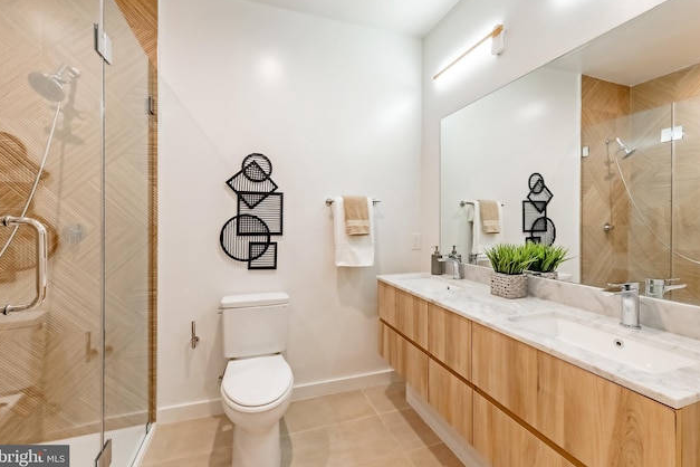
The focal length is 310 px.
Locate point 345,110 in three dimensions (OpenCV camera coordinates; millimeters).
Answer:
(-32, -913, 2317)

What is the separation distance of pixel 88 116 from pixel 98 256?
644 mm

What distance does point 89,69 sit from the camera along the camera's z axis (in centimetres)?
141

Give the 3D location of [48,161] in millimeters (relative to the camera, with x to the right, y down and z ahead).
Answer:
(-1339, -320, 1392)

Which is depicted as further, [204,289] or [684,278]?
[204,289]

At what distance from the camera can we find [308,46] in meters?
2.21

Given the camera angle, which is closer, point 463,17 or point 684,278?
point 684,278

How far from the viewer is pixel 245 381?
1.58m

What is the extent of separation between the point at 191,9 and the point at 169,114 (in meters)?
0.68

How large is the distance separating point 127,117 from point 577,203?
2.30 meters

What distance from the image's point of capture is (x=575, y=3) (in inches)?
54.8

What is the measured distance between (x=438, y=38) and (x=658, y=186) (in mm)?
1791

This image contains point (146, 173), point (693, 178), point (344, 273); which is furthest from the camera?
point (344, 273)

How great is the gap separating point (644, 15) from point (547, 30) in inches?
16.8

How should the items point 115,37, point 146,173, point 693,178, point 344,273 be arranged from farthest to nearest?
point 344,273
point 146,173
point 115,37
point 693,178

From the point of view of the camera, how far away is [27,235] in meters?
1.35

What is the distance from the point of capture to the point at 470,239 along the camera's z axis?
2.09 metres

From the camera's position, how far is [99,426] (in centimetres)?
145

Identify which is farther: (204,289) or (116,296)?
(204,289)

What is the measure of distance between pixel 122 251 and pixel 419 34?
8.32ft

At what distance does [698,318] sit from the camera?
1.02 metres

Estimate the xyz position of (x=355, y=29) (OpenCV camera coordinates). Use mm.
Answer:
(43, -1515, 2325)

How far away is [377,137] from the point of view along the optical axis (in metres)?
2.42
